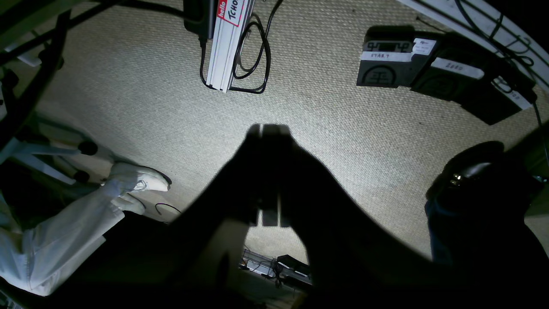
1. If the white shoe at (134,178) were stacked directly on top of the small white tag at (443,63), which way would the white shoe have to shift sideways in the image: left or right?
Right
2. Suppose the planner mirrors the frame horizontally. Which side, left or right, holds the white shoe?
Right
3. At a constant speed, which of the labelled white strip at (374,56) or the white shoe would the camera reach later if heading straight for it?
The white shoe
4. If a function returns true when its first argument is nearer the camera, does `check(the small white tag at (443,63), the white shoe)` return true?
Yes
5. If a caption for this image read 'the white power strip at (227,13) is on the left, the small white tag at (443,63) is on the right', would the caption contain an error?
No
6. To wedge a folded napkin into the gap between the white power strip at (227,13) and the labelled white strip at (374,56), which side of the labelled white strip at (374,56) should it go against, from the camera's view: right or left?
Left
